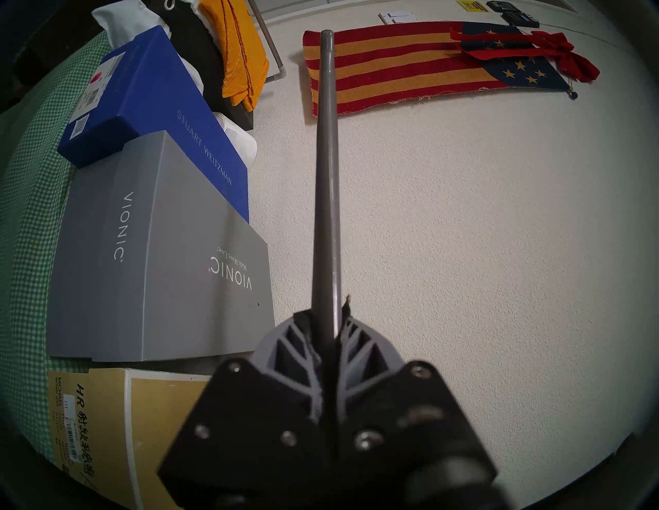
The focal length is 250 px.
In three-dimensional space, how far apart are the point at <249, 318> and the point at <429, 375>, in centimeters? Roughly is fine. 27 cm.
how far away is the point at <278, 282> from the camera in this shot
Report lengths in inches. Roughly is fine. 19 in.
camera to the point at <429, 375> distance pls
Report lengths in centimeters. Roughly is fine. 7 cm.
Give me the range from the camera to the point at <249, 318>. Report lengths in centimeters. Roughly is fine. 31 cm.
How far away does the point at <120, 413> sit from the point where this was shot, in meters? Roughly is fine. 0.12 m.
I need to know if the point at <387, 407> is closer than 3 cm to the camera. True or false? False.
